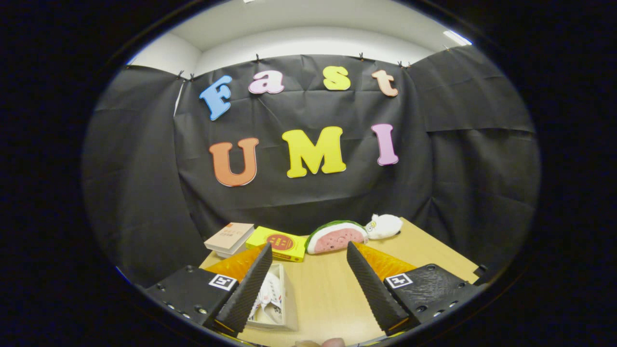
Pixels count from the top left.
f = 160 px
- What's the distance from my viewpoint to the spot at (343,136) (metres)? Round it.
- 0.88 m.
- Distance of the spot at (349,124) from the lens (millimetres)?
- 871 mm.
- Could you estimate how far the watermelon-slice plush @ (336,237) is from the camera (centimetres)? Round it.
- 62 cm.
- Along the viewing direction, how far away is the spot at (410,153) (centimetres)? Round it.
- 94 cm.
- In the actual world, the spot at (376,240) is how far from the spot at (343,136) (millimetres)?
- 687 mm.
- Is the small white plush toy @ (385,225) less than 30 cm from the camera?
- No.
